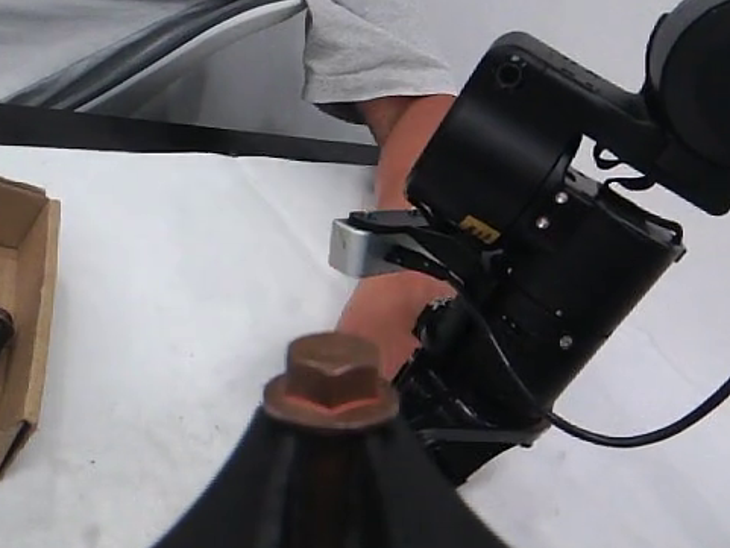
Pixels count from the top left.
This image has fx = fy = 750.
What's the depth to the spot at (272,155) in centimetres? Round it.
about 67 centimetres

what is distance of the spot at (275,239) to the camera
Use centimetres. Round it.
about 56 centimetres

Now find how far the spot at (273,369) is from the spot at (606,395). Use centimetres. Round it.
about 32 centimetres

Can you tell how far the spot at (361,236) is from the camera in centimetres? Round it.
about 32 centimetres

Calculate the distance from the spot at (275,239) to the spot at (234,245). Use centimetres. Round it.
about 4 centimetres

